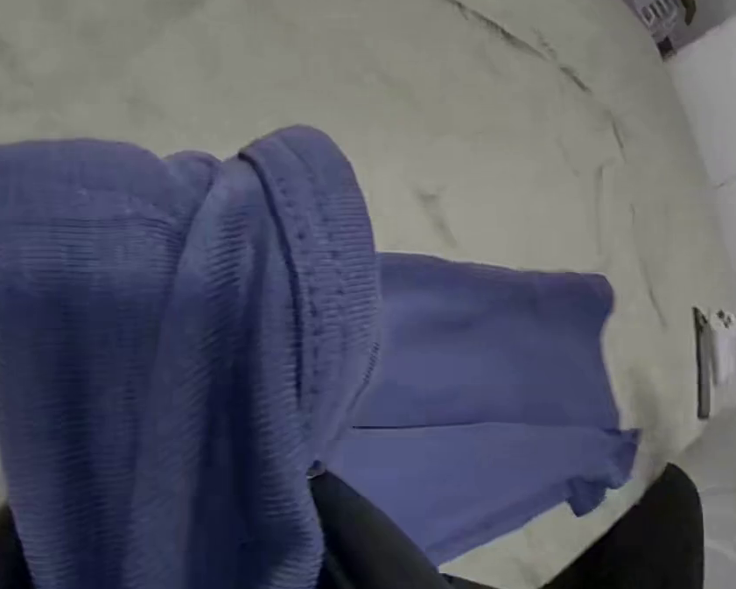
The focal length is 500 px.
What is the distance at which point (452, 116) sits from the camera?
0.348m

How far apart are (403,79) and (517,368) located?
0.206 metres

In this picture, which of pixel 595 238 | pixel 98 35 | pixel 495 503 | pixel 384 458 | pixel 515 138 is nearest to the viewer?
pixel 98 35

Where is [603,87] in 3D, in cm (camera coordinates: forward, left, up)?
(64.9, -36.0, 27.4)

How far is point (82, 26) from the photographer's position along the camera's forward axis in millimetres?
174

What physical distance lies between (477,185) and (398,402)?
173mm

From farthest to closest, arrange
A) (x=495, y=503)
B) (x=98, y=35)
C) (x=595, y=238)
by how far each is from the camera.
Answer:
(x=595, y=238), (x=495, y=503), (x=98, y=35)

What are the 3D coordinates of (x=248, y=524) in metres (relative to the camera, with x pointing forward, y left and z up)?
(0.074, 0.017, -0.037)

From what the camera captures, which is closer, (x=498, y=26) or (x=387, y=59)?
(x=387, y=59)

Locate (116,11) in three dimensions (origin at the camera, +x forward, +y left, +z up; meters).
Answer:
(0.187, 0.112, 0.135)

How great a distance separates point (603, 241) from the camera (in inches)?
19.43

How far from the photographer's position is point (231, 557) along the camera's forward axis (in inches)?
2.89

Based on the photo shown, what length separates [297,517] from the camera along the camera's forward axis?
7.4cm

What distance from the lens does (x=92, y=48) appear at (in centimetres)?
17.7

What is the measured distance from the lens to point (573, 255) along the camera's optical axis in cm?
43.4

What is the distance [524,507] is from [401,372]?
0.143 m

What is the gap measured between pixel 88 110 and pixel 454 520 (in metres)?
0.271

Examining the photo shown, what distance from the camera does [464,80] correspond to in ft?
1.228

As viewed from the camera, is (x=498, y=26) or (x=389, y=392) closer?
(x=389, y=392)

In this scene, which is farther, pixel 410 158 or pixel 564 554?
pixel 564 554

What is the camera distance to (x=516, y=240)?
1.213 feet

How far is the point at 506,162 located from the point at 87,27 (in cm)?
31.6

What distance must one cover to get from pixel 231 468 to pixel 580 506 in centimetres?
39.1
